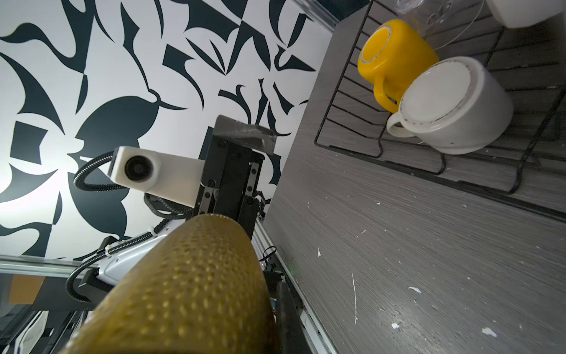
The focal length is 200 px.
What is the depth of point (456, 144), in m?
0.234
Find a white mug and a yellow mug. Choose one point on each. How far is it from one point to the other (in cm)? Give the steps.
White mug: pixel (455, 106), depth ~ 20.0 cm
Yellow mug: pixel (398, 55), depth ~ 27.5 cm
Offset in the image plane ~ 9.1 cm
Depth offset = 27.5 - 20.0 = 7.5 cm
Straight-line distance = sqrt(offset in the image plane**2 + depth offset**2) = sqrt(9.1**2 + 7.5**2) = 11.8 cm
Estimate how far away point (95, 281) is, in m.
0.347
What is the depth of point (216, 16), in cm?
58.2
